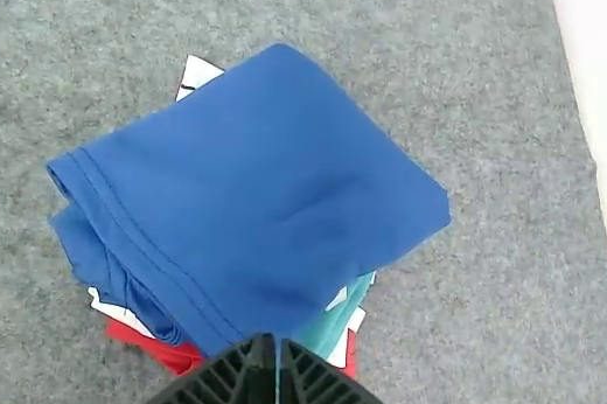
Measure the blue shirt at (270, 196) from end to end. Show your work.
Physical size ≈ 17.5 cm
Edge pixels: (91, 289), (387, 136)
Size in pixels = √((387 - 91)² + (289 - 136)²) = 333 px
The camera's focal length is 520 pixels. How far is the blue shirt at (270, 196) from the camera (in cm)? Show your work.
Distance = focal length · physical size / size in pixels = 520 · 17.5 / 333 = 27.3 cm
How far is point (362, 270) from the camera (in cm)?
26.5
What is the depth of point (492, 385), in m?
0.391
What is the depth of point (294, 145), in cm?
28.4
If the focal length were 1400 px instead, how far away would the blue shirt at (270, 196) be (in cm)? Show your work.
Distance = focal length · physical size / size in pixels = 1400 · 17.5 / 333 = 73.6 cm
